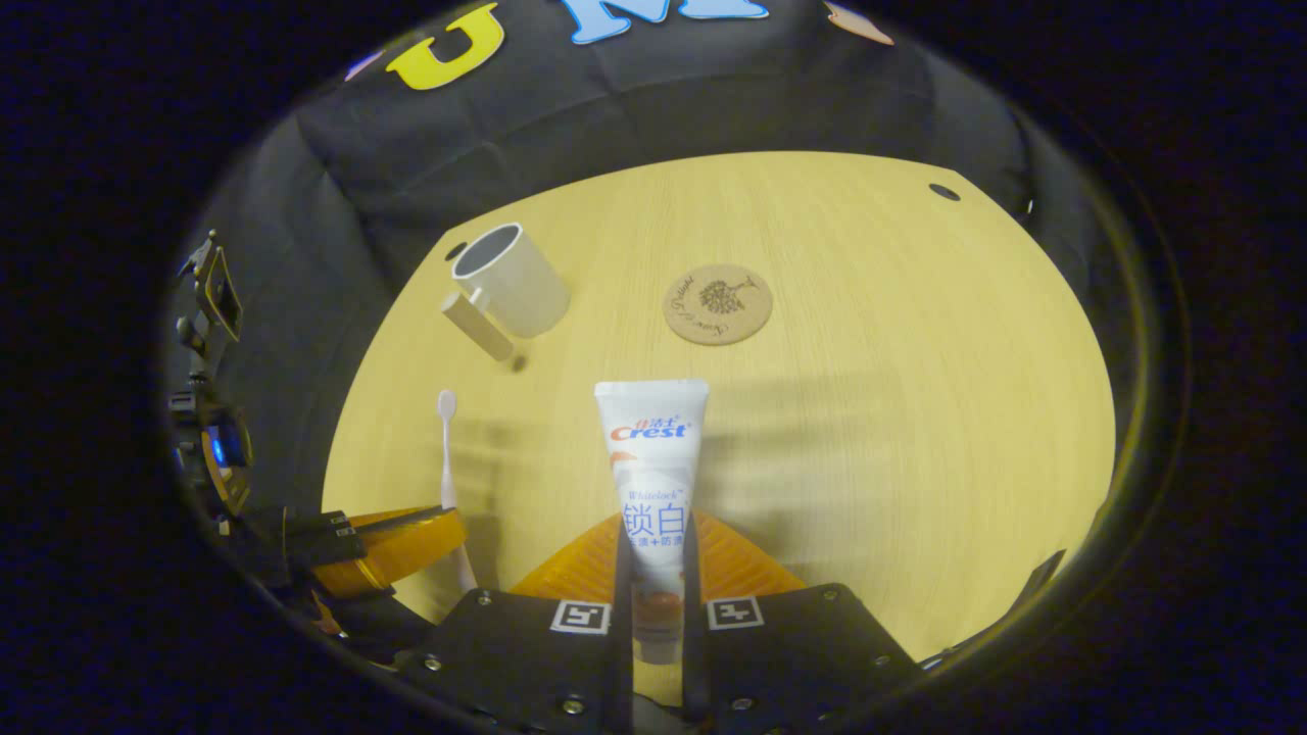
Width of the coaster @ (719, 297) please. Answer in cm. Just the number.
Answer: 9.2
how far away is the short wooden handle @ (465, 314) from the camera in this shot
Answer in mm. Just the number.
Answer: 211
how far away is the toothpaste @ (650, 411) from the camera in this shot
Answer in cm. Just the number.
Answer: 11.1
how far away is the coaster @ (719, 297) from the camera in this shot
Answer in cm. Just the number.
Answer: 26.8
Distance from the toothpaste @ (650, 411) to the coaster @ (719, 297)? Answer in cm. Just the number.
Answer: 18.9
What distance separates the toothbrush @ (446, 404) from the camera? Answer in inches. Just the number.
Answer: 7.5
